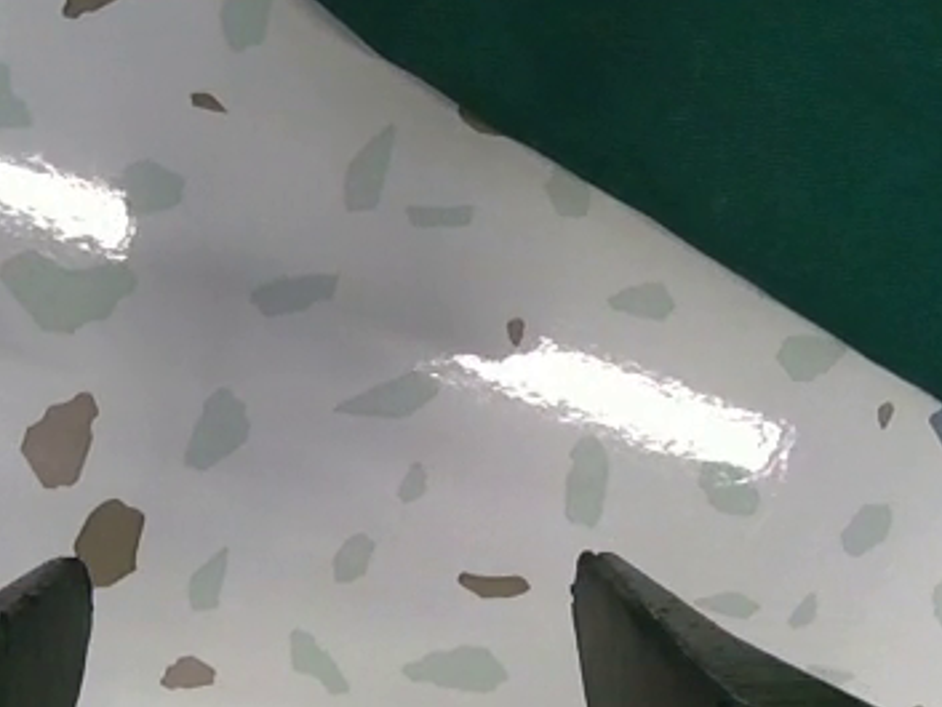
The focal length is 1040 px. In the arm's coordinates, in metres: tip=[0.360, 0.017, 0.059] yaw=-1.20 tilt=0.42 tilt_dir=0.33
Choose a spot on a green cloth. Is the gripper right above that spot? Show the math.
Green cloth: at (863, 12)
Going straight down, the gripper lands at: (338, 428)
Error right in the picture: about 0.082 m
Error up in the picture: about 0.072 m
Picture right, in the arm's axes = (cos(yaw), sin(yaw)) = (cos(-1.20), sin(-1.20)) = (0.362, -0.932)
Picture up, in the arm's axes = (-sin(yaw), cos(yaw)) = (0.932, 0.362)
Move = error right * picture right + error up * picture up = 0.082 * (0.362, -0.932) + 0.072 * (0.932, 0.362) = (0.097, -0.050) m
Goal = tip + move = (0.360, 0.017) + (0.097, -0.050) = (0.457, -0.033) m
Length of the move = sqrt(0.097^2 + (-0.050)^2) = 0.109 m
Lined up (within 0.02 m)? 0.109 >= 0.02, so no
